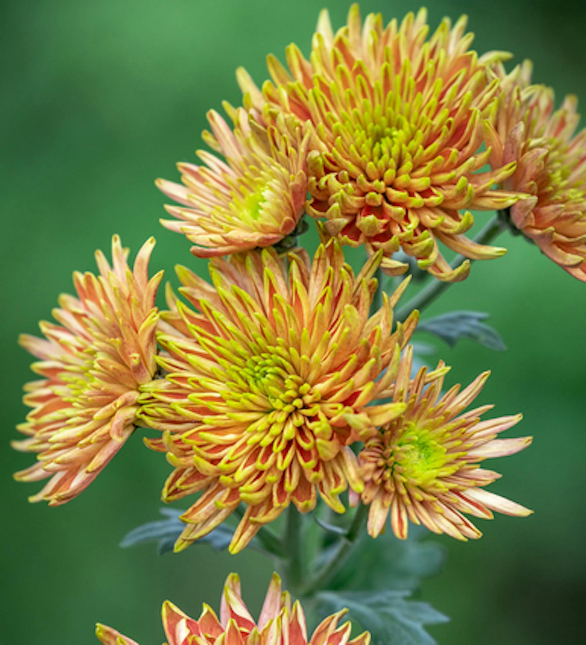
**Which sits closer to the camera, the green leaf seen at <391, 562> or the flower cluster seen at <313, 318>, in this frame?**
the flower cluster

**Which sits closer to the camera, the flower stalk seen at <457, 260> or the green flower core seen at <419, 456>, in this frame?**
the green flower core

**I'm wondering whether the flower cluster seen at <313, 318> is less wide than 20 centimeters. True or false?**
true

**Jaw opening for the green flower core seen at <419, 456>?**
1.4 centimeters

